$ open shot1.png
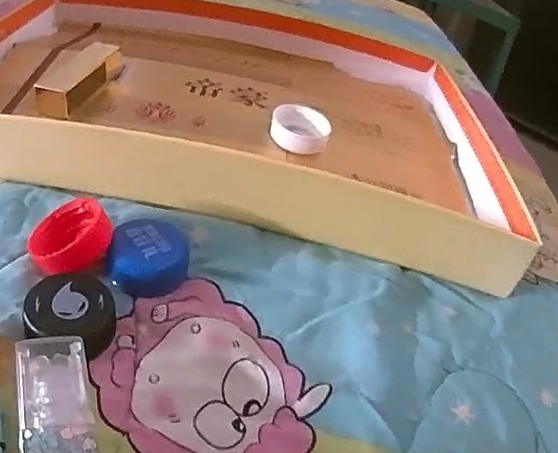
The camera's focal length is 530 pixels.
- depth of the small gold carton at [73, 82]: 254mm
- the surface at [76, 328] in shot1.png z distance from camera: 145mm
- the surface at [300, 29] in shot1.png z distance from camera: 387mm
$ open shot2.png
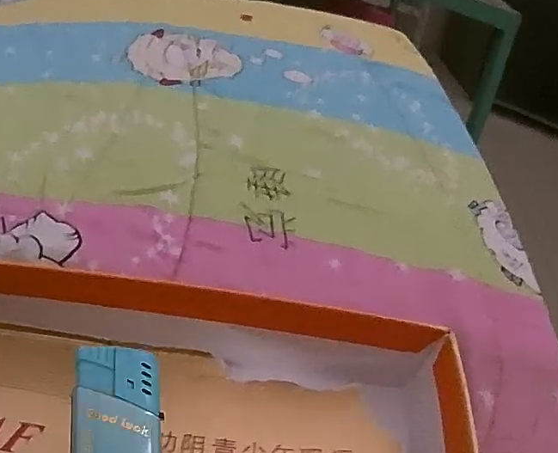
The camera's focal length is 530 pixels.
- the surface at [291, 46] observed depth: 428mm
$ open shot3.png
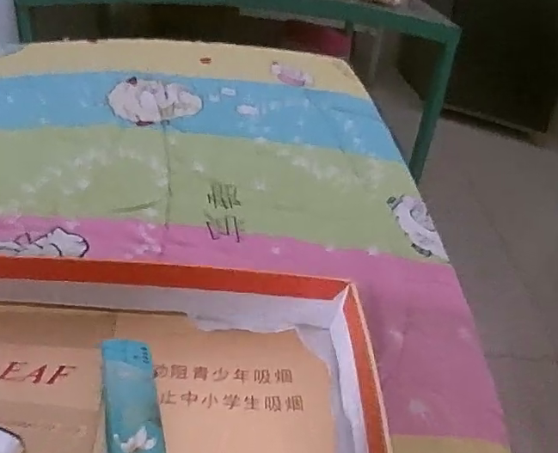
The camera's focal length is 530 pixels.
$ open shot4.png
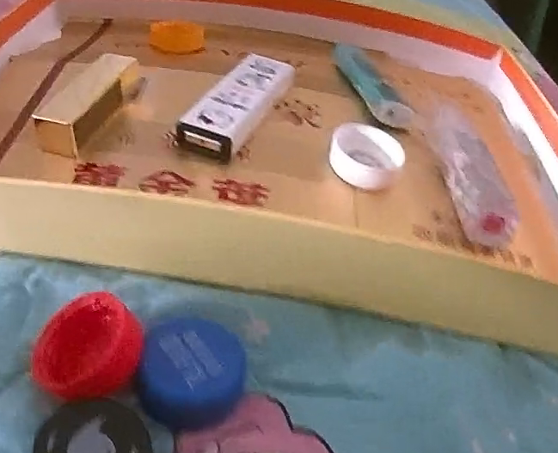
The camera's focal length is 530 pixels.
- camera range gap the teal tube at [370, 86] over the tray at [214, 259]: 106mm
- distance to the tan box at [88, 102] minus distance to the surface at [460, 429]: 63mm
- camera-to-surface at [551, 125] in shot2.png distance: 1889mm
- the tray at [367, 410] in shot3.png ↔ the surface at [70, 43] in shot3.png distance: 552mm
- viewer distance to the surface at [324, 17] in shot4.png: 326mm
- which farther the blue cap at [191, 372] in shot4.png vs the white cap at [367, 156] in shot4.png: The white cap
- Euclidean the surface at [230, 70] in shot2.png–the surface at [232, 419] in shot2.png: 271mm
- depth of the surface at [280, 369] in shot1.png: 166mm
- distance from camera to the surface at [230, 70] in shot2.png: 369mm
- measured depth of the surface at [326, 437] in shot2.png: 162mm
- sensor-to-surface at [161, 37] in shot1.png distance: 378mm
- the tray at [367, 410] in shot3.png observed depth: 206mm
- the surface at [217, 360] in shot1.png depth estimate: 162mm
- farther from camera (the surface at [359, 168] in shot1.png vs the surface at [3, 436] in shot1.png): The surface at [359, 168] in shot1.png
